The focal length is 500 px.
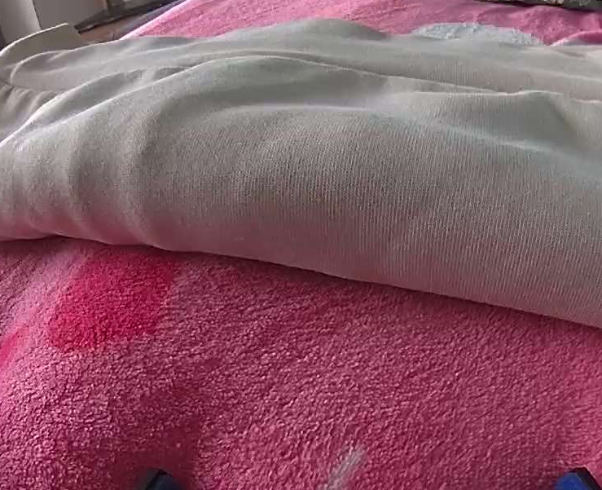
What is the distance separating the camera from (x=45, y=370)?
0.136 metres

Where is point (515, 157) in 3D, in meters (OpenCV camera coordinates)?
(0.053, -0.024, 0.118)

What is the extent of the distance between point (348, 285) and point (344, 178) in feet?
0.129

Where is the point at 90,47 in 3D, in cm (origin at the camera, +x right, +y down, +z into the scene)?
(-14.1, -13.7, 30.0)

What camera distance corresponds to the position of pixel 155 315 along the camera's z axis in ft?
0.477

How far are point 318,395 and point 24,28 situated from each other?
2368 millimetres

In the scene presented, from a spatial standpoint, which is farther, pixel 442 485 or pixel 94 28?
pixel 94 28

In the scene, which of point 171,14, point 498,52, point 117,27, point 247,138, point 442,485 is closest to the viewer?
point 442,485

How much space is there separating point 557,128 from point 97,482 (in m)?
0.166

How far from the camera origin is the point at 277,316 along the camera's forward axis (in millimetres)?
142

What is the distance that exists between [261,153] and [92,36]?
5.986ft

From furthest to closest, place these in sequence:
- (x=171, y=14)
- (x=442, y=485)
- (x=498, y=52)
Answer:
(x=171, y=14) > (x=498, y=52) > (x=442, y=485)

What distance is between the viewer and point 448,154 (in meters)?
0.119

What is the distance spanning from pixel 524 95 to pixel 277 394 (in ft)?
0.402

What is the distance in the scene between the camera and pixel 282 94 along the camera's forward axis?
15.8 centimetres

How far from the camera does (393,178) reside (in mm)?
120

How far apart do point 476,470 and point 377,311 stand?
0.054 meters

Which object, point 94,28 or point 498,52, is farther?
point 94,28

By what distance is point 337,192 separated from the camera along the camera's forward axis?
0.403ft

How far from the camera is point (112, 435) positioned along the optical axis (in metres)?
0.117

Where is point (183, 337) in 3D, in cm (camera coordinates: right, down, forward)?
(-3.4, 2.5, 13.9)

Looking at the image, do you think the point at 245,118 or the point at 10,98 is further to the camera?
the point at 10,98

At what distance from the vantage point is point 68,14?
186.5 cm
